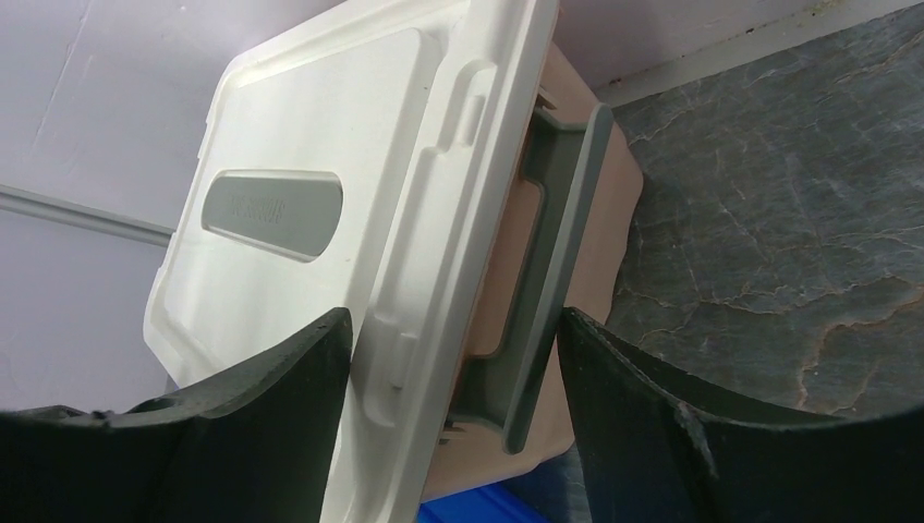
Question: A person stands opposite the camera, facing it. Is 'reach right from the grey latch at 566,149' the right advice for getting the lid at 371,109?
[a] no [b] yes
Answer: [b]

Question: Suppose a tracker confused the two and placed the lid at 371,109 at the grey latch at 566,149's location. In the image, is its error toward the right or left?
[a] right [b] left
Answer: [a]

